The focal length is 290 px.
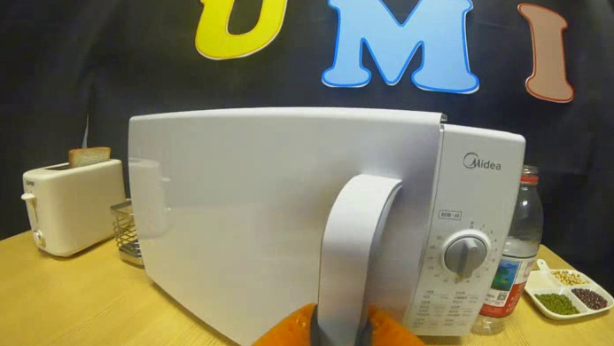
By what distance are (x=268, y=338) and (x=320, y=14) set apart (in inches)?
27.06

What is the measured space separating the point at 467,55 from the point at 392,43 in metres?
0.160

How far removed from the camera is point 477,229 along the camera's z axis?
0.200 meters

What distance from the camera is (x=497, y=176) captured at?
189mm

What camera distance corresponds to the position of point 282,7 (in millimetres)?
601

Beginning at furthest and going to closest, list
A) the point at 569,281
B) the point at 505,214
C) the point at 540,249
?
the point at 540,249, the point at 569,281, the point at 505,214

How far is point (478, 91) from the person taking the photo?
0.494 metres

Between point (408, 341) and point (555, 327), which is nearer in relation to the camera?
point (408, 341)

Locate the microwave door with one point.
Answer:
[244, 217]

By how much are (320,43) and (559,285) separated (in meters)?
0.704

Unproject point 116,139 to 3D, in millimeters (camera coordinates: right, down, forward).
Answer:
(-607, -131, 771)

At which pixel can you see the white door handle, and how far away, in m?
[354, 253], 0.104 m

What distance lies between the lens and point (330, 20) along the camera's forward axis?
1.869ft

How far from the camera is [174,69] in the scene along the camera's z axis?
27.31 inches

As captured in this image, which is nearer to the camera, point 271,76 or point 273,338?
point 273,338

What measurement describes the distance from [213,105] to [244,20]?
0.262 meters

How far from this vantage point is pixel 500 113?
0.490m

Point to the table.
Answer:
(49, 324)

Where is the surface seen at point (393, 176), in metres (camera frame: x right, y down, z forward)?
(0.038, 0.001, 0.123)

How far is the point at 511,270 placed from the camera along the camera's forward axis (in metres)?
0.218
